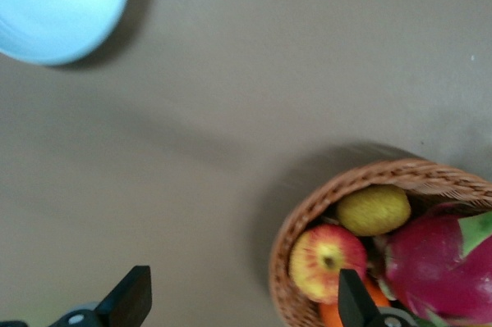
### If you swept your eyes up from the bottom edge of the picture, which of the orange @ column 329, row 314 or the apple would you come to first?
the orange

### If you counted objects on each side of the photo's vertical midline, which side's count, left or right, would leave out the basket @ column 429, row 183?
left

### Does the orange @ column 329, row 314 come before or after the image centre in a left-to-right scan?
after

